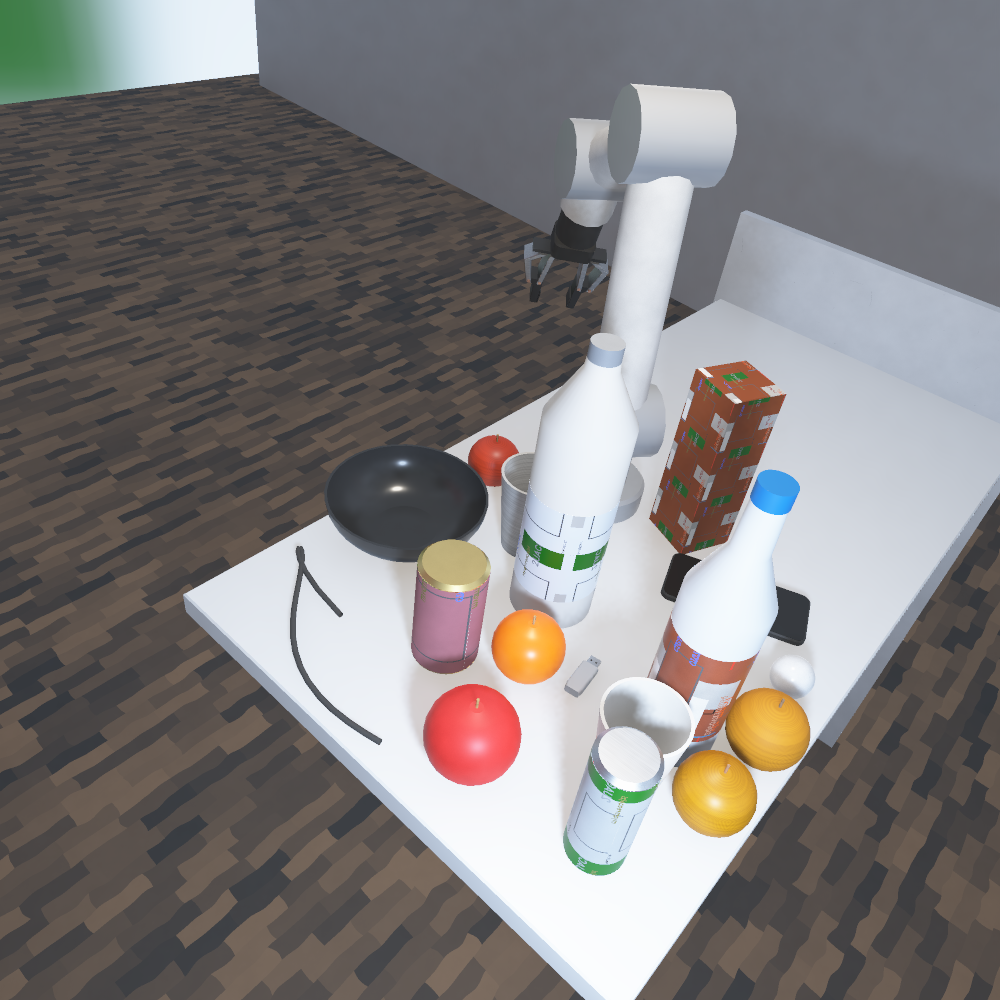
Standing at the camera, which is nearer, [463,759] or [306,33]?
[463,759]

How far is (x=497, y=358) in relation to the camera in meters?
2.878

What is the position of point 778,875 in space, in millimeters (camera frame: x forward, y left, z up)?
(1557, -523, -705)

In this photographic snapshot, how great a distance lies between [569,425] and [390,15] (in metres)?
4.008

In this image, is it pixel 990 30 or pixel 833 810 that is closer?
pixel 833 810

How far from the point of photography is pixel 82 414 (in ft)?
7.766

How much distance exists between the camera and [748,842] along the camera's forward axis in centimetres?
160.1

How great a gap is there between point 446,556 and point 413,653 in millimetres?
117

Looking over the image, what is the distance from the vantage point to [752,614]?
625 mm

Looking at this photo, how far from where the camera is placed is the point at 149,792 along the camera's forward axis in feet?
5.036

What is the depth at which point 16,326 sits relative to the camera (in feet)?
8.772

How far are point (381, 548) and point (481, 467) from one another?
0.637 ft

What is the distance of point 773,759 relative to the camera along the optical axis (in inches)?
28.25

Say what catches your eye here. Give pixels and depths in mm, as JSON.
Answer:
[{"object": "bottle", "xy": [575, 487], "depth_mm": 736}, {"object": "ball", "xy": [792, 676], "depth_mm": 797}]

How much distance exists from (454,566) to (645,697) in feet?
0.653

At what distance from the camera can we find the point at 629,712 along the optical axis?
0.712m

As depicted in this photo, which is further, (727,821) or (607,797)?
(727,821)

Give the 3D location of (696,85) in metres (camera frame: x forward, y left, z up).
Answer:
(2.984, -0.707, 1.492)
